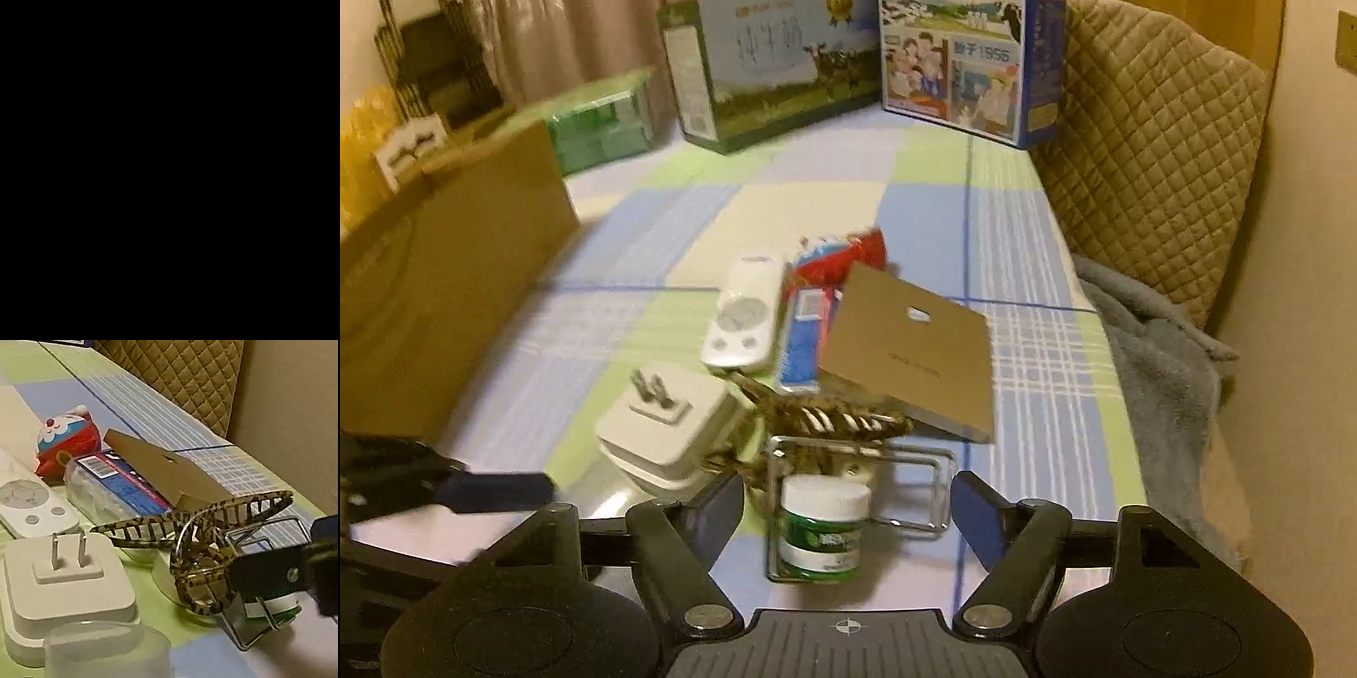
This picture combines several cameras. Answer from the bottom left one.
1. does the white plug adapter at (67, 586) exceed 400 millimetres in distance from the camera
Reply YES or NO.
NO.
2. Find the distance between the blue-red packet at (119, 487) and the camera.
273 millimetres.
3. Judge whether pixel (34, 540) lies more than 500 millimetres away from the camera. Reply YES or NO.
NO.
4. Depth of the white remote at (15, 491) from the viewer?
275 millimetres.
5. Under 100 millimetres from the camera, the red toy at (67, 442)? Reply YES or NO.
NO.
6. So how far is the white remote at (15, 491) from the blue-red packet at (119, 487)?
66 millimetres.
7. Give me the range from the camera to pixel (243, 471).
392 millimetres.
